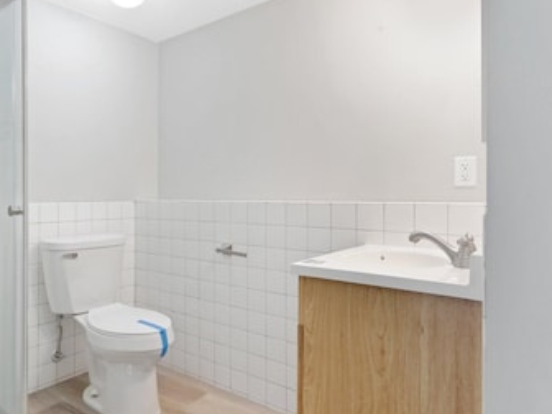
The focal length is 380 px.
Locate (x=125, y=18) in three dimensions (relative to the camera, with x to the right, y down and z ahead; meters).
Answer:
(-0.90, -1.12, 2.08)

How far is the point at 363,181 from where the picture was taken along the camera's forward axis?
182 centimetres

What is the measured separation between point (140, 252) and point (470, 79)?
1.89 meters

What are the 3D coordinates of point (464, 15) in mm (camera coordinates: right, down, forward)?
(679, -733, 1612)

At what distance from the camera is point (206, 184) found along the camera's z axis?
7.43 ft

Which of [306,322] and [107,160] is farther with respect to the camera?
[107,160]

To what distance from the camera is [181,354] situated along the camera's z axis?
2190mm

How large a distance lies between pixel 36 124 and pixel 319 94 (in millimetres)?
1462

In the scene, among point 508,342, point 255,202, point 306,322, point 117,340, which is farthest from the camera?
point 255,202

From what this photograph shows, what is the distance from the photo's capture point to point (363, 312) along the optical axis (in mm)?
1097

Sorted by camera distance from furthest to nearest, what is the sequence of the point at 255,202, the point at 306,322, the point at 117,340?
1. the point at 255,202
2. the point at 117,340
3. the point at 306,322

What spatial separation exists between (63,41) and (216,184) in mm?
1180

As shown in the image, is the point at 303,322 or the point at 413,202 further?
the point at 413,202

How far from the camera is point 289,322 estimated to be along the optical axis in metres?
1.90

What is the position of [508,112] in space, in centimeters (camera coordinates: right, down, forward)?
(21, -9, 43)

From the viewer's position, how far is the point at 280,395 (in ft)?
6.28

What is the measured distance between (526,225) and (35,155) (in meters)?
2.04

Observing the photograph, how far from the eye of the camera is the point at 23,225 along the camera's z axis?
132 cm

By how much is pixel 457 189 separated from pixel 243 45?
4.22ft

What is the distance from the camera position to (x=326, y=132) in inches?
74.9

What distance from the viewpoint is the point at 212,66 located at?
2.22m

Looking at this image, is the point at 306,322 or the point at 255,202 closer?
the point at 306,322

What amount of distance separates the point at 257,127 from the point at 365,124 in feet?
1.86
